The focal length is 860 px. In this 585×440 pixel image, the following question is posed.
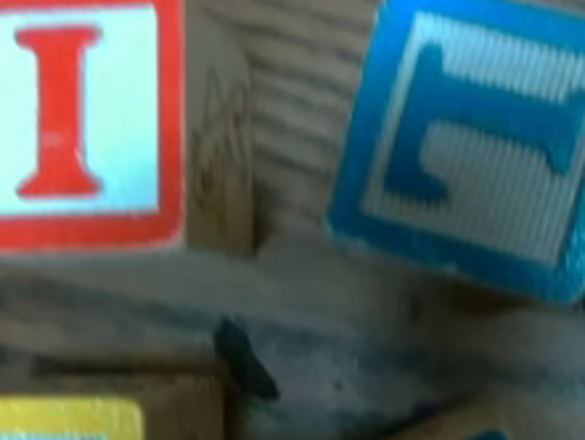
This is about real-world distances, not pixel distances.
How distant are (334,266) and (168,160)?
0.035 m

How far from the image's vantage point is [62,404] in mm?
97

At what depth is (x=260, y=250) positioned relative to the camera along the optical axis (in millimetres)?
125

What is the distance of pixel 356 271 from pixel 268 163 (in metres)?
0.020

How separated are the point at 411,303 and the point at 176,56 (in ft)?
0.154

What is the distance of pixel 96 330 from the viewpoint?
129 millimetres

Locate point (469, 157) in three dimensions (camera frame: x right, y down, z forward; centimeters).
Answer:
(1.9, -0.7, 8.9)

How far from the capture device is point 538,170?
87 millimetres

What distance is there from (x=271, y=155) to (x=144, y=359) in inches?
1.35

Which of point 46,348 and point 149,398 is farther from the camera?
point 46,348

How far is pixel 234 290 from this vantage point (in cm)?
12.5

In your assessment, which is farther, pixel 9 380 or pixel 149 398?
pixel 9 380

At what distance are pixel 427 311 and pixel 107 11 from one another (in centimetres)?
5.6

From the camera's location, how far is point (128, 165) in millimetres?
97

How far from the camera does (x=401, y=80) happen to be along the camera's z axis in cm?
9.2

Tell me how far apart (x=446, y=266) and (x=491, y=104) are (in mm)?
18

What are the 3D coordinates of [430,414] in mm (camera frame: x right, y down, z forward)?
(19, 27, 118)

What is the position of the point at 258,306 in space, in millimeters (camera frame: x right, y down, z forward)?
(-4, 12, 124)

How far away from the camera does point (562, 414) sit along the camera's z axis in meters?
0.114

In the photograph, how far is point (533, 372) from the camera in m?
0.115
